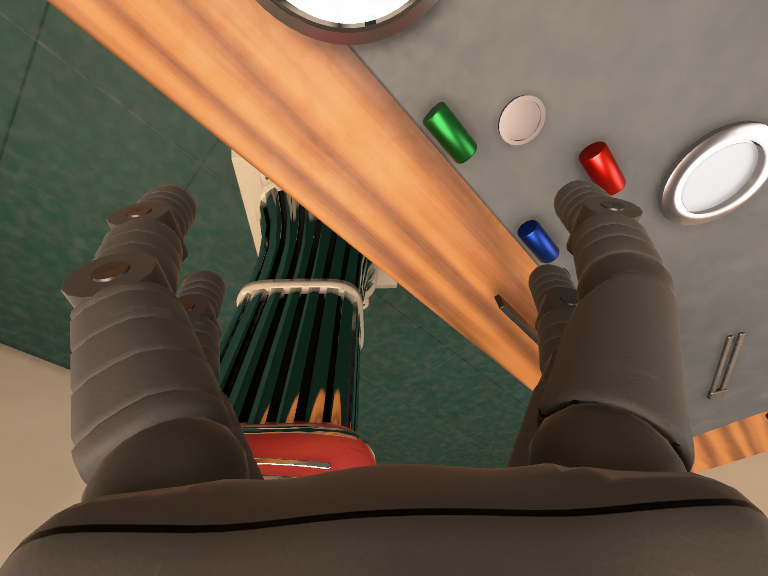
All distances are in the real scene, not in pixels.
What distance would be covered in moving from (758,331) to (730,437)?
0.420 metres

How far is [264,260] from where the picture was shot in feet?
2.517

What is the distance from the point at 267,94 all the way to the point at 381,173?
13.3 centimetres

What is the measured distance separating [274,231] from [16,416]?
1.605 meters

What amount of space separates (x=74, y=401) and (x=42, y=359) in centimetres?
225.5

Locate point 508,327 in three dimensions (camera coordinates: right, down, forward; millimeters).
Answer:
(195, 62, 522)

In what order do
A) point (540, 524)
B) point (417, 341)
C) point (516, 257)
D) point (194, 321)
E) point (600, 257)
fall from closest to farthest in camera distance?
point (540, 524) → point (600, 257) → point (194, 321) → point (516, 257) → point (417, 341)

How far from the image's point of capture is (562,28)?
0.282 m

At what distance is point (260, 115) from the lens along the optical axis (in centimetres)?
32.9

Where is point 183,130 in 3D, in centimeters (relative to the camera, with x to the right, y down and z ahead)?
(-60.8, -47.8, 100.8)

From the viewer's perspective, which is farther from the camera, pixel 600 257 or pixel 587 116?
pixel 587 116

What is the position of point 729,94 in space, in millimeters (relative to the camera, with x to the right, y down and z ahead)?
(329, -184, 316)

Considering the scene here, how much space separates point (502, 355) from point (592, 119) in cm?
36.6

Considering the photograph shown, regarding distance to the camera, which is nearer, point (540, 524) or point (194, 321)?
point (540, 524)

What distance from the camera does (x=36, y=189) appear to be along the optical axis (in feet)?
3.620

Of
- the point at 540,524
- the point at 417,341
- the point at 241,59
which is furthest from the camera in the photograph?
the point at 417,341

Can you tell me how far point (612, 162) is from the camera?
1.078 ft

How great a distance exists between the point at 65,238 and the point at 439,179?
4.886 ft

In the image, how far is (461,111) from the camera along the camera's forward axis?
0.318m

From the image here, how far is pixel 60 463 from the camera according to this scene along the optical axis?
4.732 feet

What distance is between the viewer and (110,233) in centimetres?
8.9

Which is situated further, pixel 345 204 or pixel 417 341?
pixel 417 341

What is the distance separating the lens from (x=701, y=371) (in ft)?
1.904
